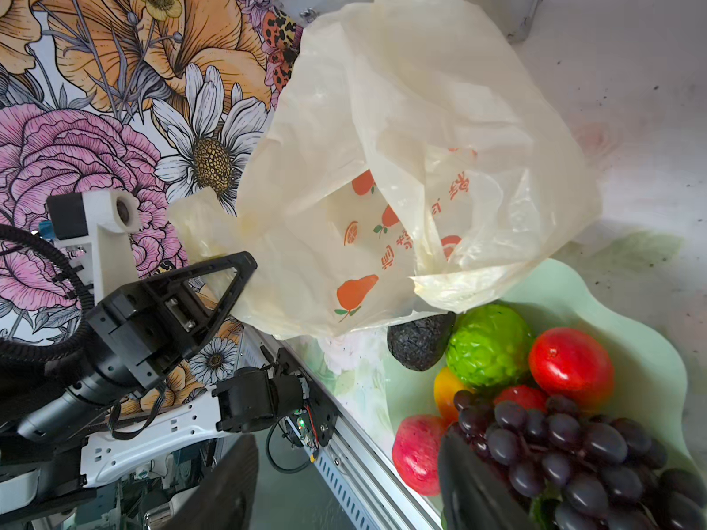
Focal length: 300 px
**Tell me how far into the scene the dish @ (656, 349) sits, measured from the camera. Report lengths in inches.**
About 7.1in.

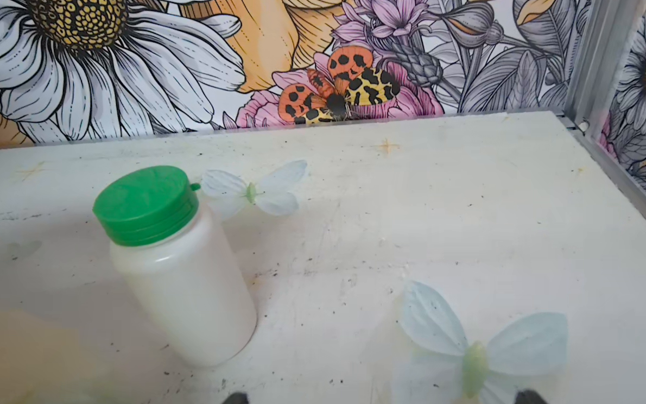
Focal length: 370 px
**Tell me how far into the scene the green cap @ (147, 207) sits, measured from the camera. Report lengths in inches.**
About 6.9in.

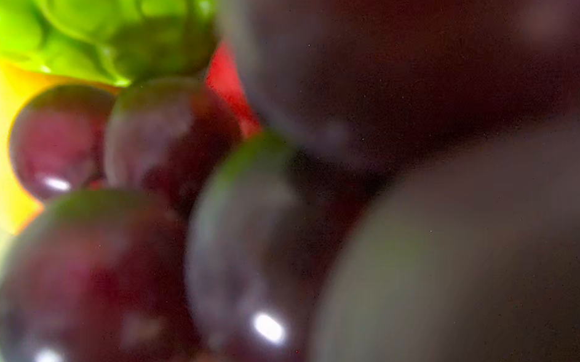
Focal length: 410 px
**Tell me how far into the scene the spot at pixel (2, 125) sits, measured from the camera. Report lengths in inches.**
About 3.3in.

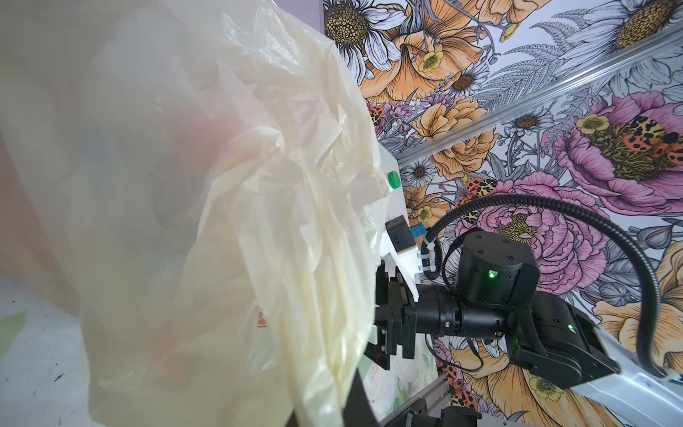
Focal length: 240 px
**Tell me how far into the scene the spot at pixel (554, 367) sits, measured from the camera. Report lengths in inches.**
About 9.5in.

